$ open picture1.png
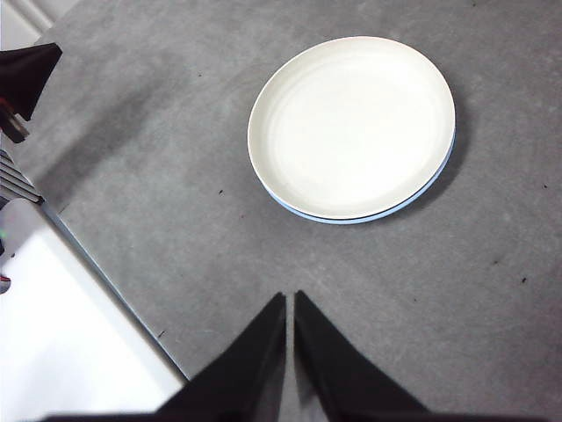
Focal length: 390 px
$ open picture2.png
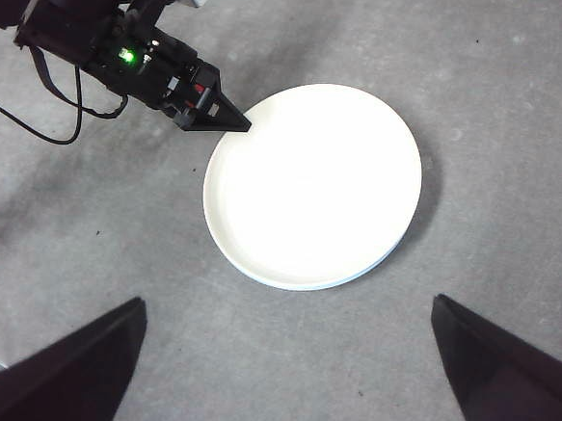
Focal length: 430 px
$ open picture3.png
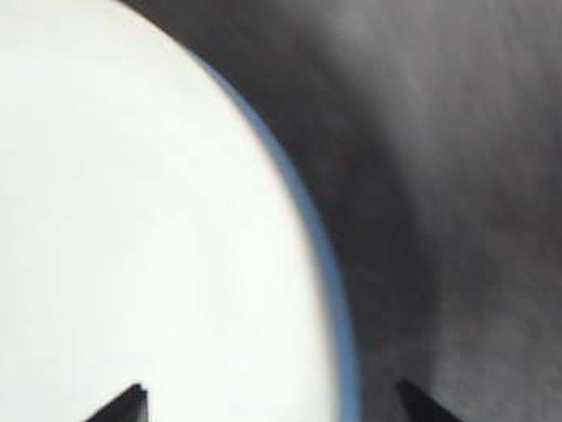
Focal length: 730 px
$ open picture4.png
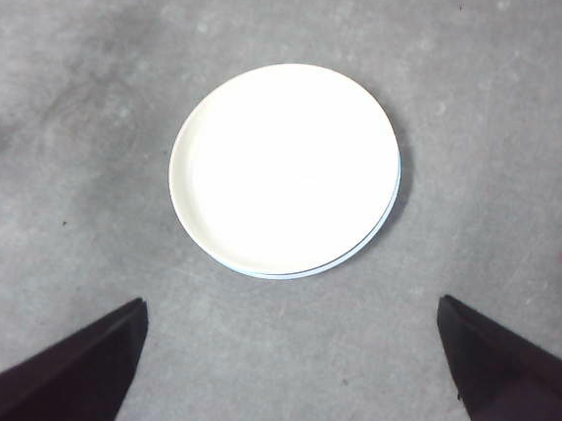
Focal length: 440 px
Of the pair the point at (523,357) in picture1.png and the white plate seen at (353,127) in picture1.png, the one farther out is the white plate seen at (353,127) in picture1.png.
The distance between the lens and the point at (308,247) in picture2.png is forty centimetres.
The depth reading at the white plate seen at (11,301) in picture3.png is twenty-one centimetres.
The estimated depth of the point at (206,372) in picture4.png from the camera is thirty-six centimetres.
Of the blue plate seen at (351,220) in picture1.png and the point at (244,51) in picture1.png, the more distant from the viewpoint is the point at (244,51) in picture1.png.
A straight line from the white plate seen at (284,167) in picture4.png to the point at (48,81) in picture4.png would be thirty-three centimetres long.
